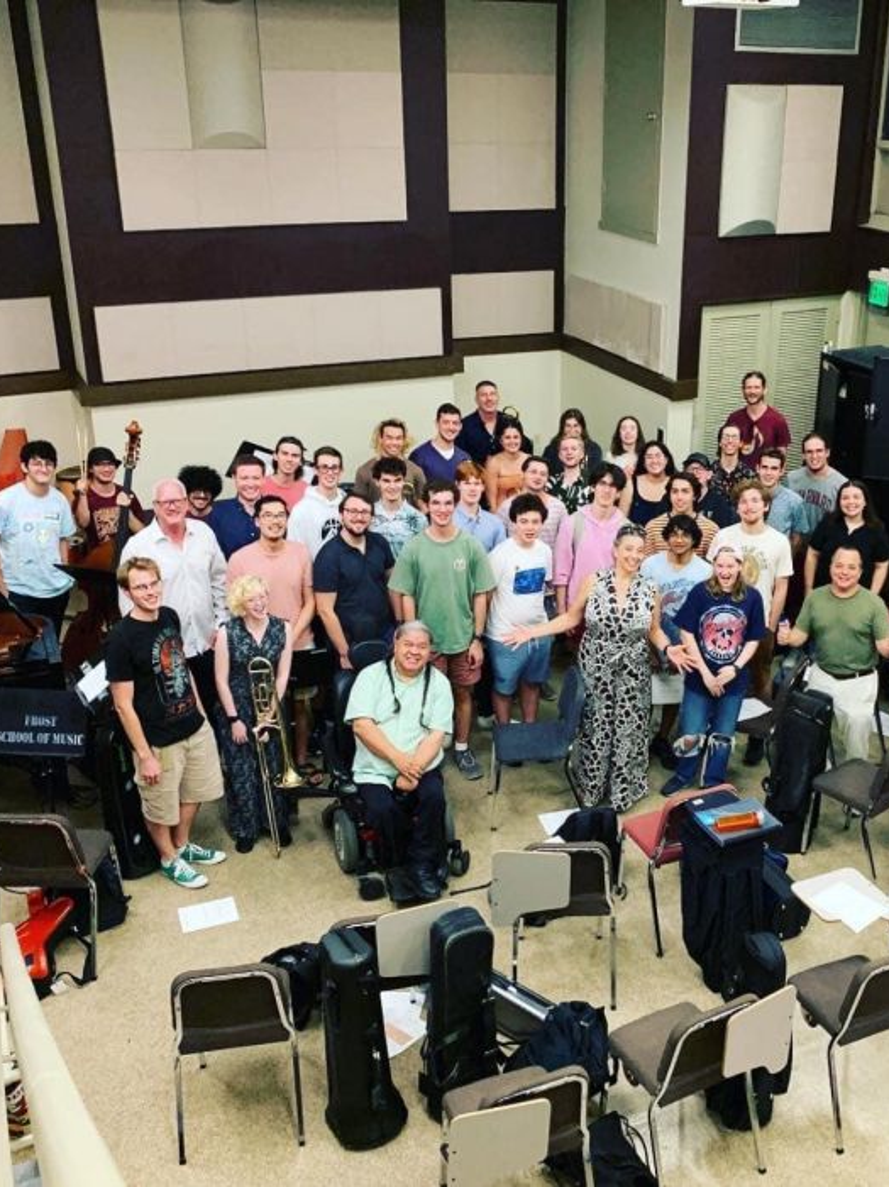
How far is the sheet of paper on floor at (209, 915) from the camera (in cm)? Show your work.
Edge pixels: (178, 921), (238, 908)
Physical size: about 28.5 cm
Size in pixels = sqrt((238 - 178)^2 + (921 - 908)^2) = 61 px
Focal length: about 1230 px
Distance = focal length * physical size / size in pixels = 1230 * 28.5 / 61 = 574.7 cm
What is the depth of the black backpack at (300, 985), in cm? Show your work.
Edge pixels: (297, 942), (297, 1030)
Physical size: about 35.7 cm
Size in pixels = 1030 - 942 = 88 px
Distance = focal length * physical size / size in pixels = 1230 * 35.7 / 88 = 499.0 cm
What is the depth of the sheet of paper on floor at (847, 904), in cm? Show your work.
Edge pixels: (818, 892), (875, 923)
Physical size: about 26.3 cm
Size in pixels = sqrt((875 - 818)^2 + (923 - 892)^2) = 65 px
Distance = focal length * physical size / size in pixels = 1230 * 26.3 / 65 = 497.7 cm
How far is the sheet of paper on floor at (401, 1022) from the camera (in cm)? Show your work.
Edge pixels: (390, 989), (398, 1056)
Physical size: about 28.1 cm
Size in pixels = sqrt((398 - 390)^2 + (1056 - 989)^2) = 67 px
Distance = focal length * physical size / size in pixels = 1230 * 28.1 / 67 = 515.9 cm
